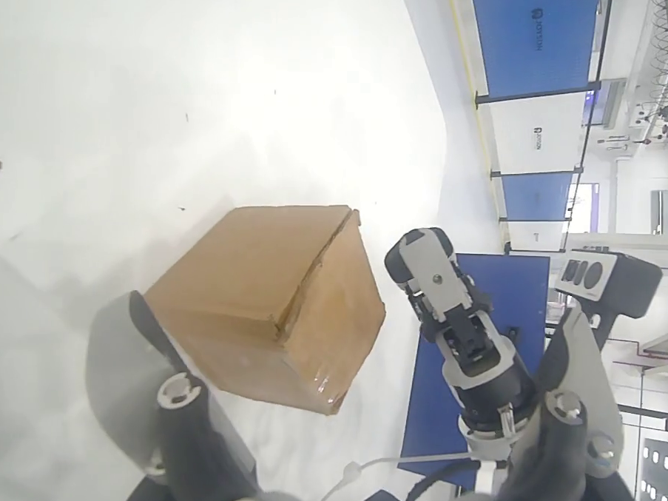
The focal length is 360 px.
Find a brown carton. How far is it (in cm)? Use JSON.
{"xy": [274, 303], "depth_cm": 14.0}
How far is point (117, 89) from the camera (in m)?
0.149
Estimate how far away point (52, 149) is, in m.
0.130
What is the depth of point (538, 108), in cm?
343.6
